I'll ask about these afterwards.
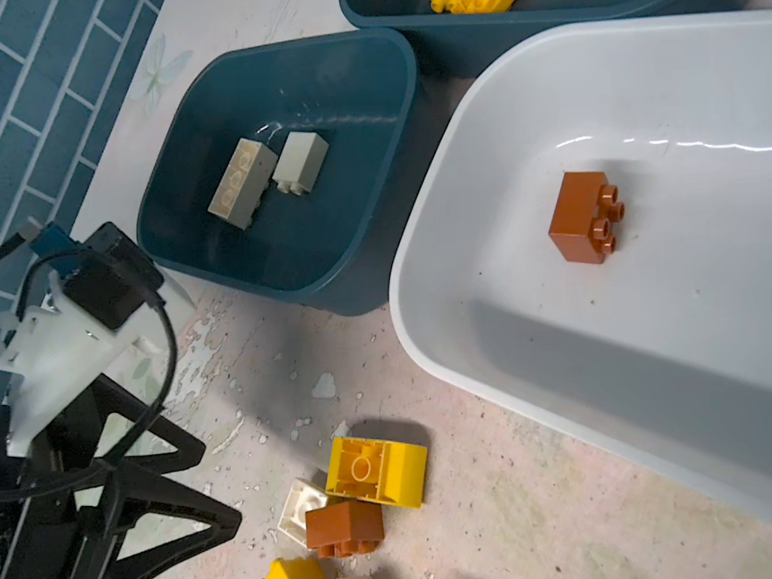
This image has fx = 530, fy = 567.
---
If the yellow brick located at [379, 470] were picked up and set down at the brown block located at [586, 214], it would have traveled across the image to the right.
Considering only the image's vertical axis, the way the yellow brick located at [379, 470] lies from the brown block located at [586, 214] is down.
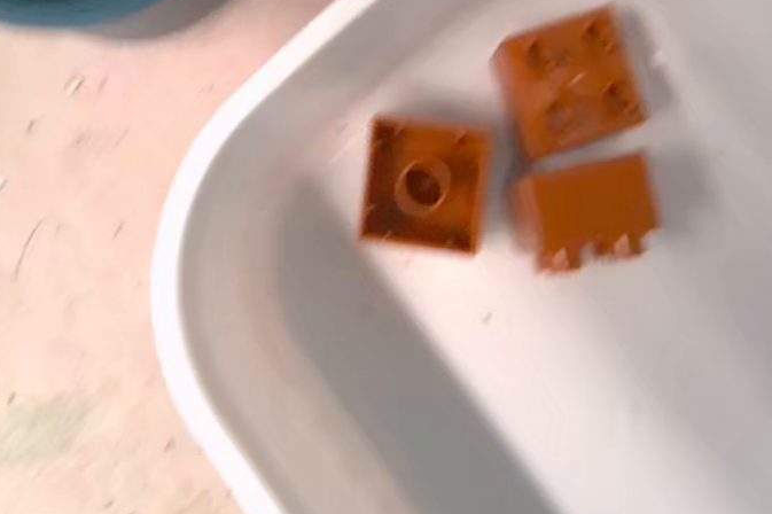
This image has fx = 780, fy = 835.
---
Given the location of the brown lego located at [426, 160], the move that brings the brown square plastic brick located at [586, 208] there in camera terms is 1.5 inches to the left, 0.5 inches up and 0.5 inches forward.
